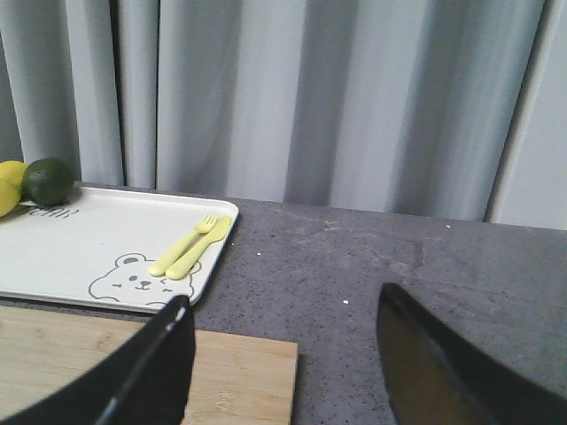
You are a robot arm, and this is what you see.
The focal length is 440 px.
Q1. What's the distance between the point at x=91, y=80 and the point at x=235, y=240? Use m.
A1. around 0.336 m

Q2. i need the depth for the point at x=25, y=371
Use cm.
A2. around 35.8 cm

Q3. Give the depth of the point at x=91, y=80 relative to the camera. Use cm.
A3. around 67.1 cm

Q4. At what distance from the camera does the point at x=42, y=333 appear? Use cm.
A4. around 39.7 cm

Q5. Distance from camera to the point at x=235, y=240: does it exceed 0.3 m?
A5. yes

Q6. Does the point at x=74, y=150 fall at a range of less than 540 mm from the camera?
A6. no

